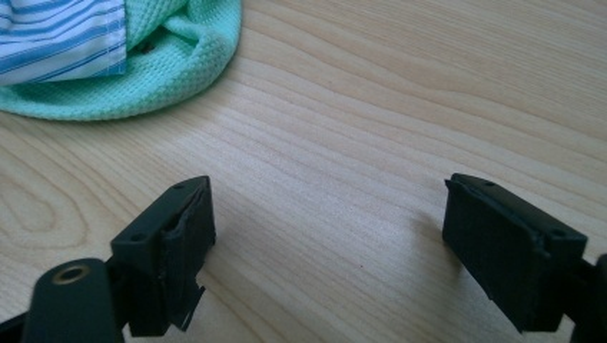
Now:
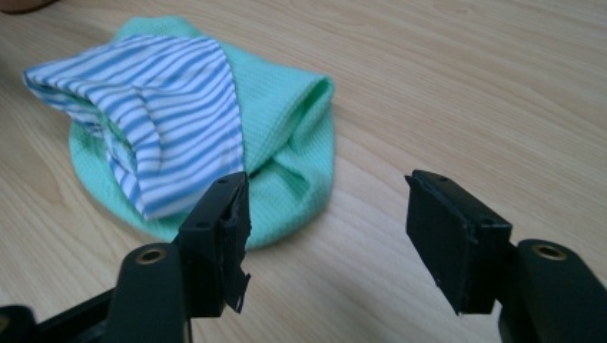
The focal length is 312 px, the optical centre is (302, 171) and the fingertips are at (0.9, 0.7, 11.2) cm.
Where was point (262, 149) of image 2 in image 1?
[148, 11]
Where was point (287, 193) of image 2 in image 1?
[180, 59]
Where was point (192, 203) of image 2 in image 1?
[58, 71]
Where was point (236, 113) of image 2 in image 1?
out of view
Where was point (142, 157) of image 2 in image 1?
out of view
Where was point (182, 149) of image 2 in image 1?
[44, 15]
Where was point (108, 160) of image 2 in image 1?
out of view
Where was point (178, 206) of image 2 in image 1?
[37, 71]
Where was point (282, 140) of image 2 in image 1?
[176, 4]
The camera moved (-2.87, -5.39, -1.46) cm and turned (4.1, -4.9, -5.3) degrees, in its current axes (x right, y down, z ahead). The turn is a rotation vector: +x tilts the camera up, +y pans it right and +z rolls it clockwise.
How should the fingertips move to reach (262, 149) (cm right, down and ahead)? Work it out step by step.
Match in image 1: (148, 11)
Lens distortion: small
Corrected for the turn = (148, 11) rotated by (-4.1, 4.9, 5.3) degrees = (198, 32)
Shift in y = 32 - 149 = -117 px
Pixels from centre = 32 - 171 = -139 px
Depth = (focal length * move down - pixels from centre * move ahead) / shift = (312 * (-5.39) - (-139) * (-1.46)) / (-117) = (-1681.68 - 202.94) / (-117) = -1884.62 / (-117) = 16.1 cm
Right of the camera = (x - centre x) * depth / focal length = (262 - 302) * 16.1 / 312 = -2.1 cm
Down from the camera = (y - centre y) * depth / focal length = (149 - 171) * 16.1 / 312 = -1.1 cm
Offset = (right, down, depth) - fingertips = (-2.1, -1.1, 16.1) - (0.9, 0.7, 11.2) = (-3.0, -1.8, 4.9) cm
Would closing now pinch that exact spot? no
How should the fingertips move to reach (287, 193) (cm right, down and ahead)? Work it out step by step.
Match in image 1: (180, 59)
Lens distortion: small
Corrected for the turn = (180, 59) rotated by (-4.1, 4.9, 5.3) degrees = (221, 77)
Shift in y = 77 - 193 = -116 px
Pixels from centre = 77 - 171 = -94 px
Depth = (focal length * move down - pixels from centre * move ahead) / shift = (312 * (-5.39) - (-94) * (-1.46)) / (-116) = (-1681.68 - 137.24) / (-116) = -1818.92 / (-116) = 15.7 cm
Right of the camera = (x - centre x) * depth / focal length = (287 - 302) * 15.7 / 312 = -0.8 cm
Down from the camera = (y - centre y) * depth / focal length = (193 - 171) * 15.7 / 312 = 1.1 cm
Offset = (right, down, depth) - fingertips = (-0.8, 1.1, 15.7) - (0.9, 0.7, 11.2) = (-1.7, 0.4, 4.5) cm
Would closing now pinch that exact spot? no
